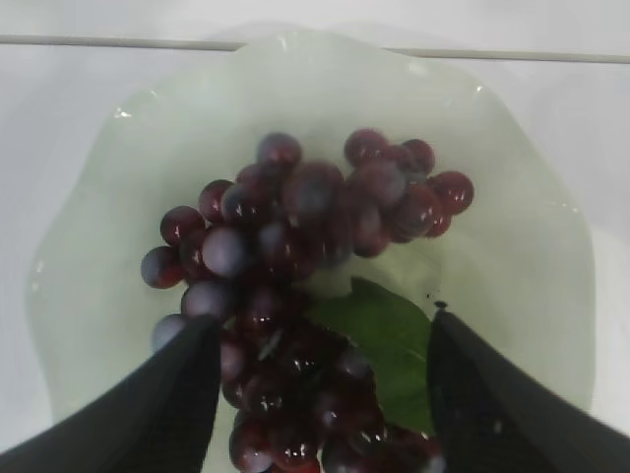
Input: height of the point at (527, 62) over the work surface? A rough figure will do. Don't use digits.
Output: Zero millimetres.
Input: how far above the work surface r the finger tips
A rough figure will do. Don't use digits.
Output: One hundred sixteen millimetres.
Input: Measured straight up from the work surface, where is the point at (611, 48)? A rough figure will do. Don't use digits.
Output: Zero millimetres.
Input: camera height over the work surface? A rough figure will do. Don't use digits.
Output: Two hundred thirty-eight millimetres.
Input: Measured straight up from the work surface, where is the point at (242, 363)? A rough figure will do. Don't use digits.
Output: Eighty-seven millimetres.
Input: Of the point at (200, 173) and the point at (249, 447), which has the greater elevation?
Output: The point at (249, 447).
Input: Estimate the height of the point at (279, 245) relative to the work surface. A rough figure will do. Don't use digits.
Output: Eighty-nine millimetres.
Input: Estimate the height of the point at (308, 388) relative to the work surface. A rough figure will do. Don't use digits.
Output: Ninety-five millimetres.
